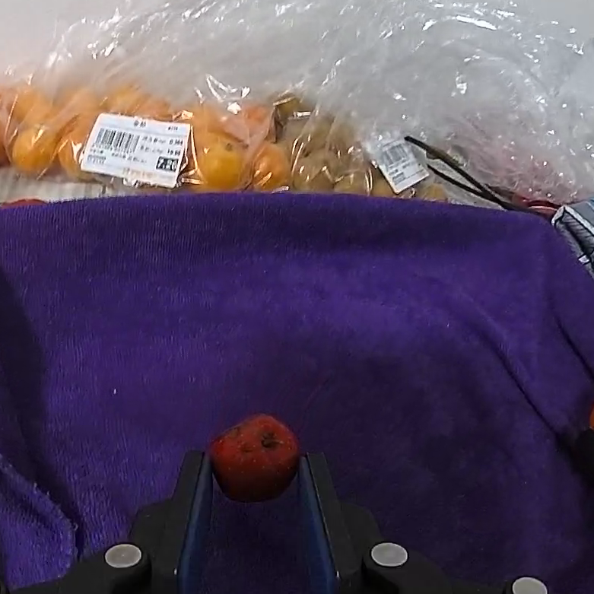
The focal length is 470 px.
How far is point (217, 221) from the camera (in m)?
0.197
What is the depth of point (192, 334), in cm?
18.5
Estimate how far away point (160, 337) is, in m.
0.181
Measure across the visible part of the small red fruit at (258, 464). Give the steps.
Physical span: about 2.2 cm
Endpoints: (236, 425), (277, 496)
Apparent span = sqrt((277 - 236)^2 + (496 - 425)^2) = 82 px
